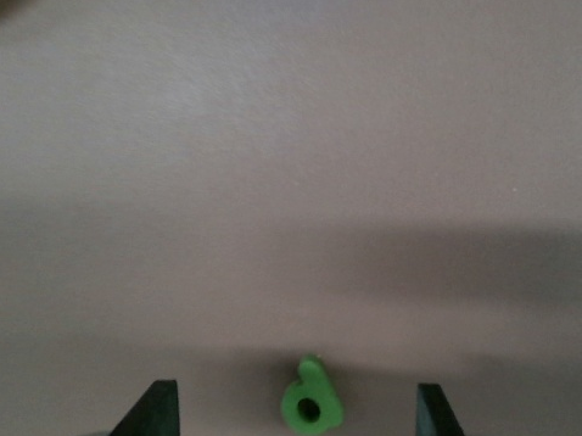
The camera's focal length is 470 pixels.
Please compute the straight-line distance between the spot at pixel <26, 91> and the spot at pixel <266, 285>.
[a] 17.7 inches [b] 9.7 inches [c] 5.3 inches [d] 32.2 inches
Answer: [c] 5.3 inches
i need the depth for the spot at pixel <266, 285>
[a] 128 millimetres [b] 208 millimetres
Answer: [b] 208 millimetres
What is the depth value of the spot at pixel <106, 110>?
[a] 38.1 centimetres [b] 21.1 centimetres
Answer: [b] 21.1 centimetres
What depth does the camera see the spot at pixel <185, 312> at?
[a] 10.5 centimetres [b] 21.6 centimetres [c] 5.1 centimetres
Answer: [b] 21.6 centimetres
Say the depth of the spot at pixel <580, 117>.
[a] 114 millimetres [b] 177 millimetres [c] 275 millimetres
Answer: [b] 177 millimetres
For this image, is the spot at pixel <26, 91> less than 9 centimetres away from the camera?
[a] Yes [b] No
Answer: [b] No
